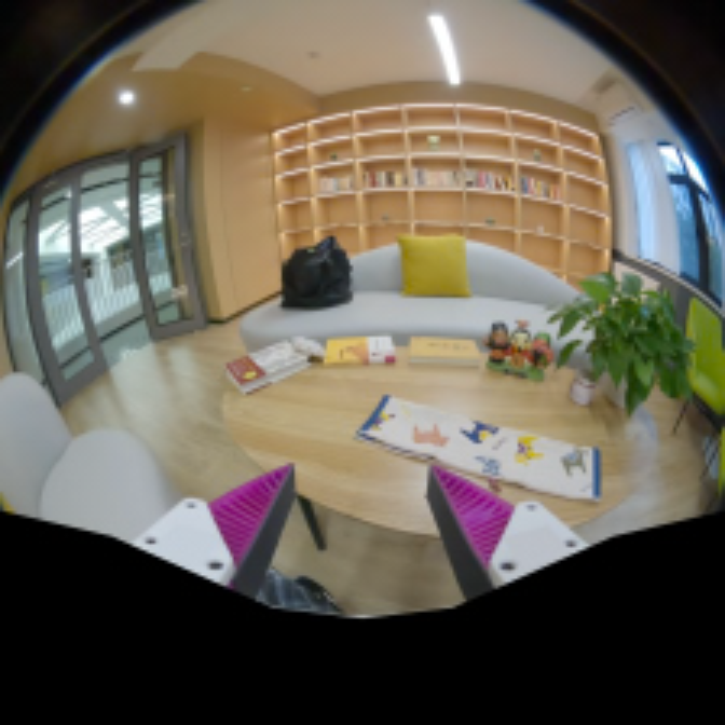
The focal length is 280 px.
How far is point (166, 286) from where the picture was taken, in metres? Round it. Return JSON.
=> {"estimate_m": 2.4}
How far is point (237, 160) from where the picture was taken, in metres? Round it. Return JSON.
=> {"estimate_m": 2.1}
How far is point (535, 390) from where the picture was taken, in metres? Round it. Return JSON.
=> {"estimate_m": 0.6}
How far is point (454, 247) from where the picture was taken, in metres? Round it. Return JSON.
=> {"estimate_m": 1.5}
